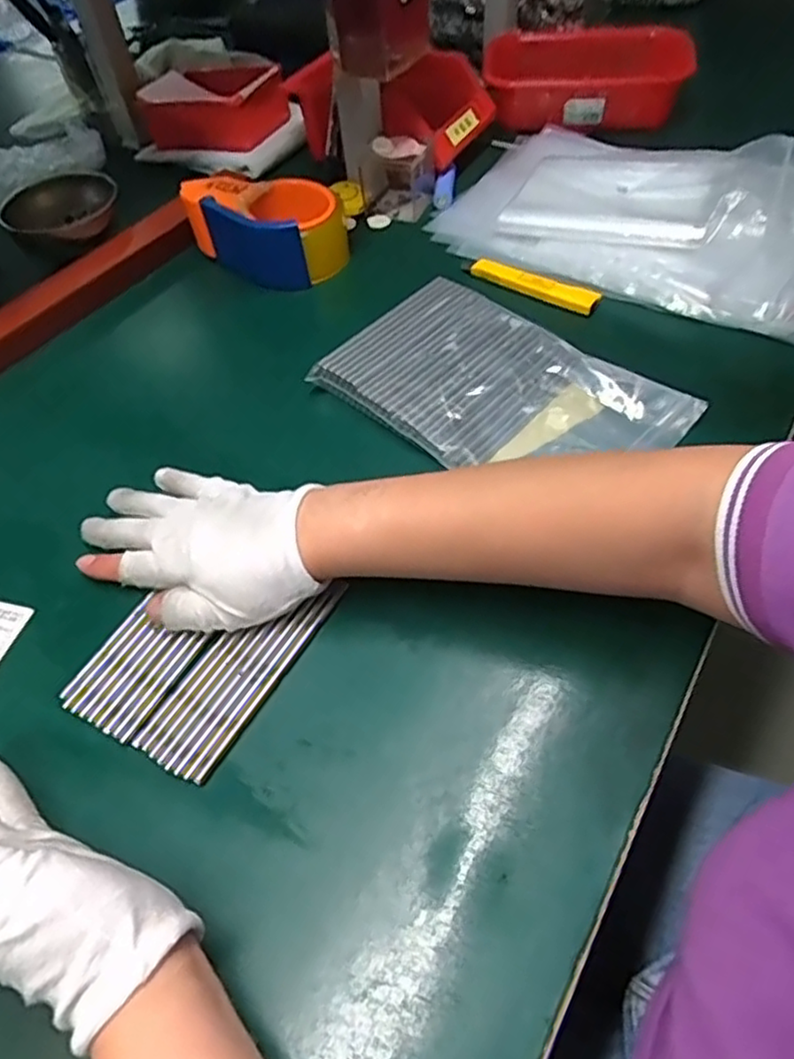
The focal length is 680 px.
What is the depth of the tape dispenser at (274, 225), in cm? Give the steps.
Edge pixels: (190, 226), (347, 235)
Real size parallel to the image plane ≈ 14.4 cm
Apparent size = √((347 − 190)² + (235 − 226)²) = 157 px
Depth = focal length × real size / apparent size = 680 × 14.4 / 157 = 62.4 cm
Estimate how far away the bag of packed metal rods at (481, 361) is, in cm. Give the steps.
Edge pixels: (306, 378), (705, 411)
Real size parallel to the image plane ≈ 28.7 cm
Apparent size = √((705 − 306)² + (411 − 378)²) = 400 px
Depth = focal length × real size / apparent size = 680 × 28.7 / 400 = 48.8 cm
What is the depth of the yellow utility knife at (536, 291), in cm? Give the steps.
Edge pixels: (471, 264), (597, 306)
Real size parallel to the image plane ≈ 11.2 cm
Apparent size = √((597 − 471)² + (306 − 264)²) = 133 px
Depth = focal length × real size / apparent size = 680 × 11.2 / 133 = 57.3 cm
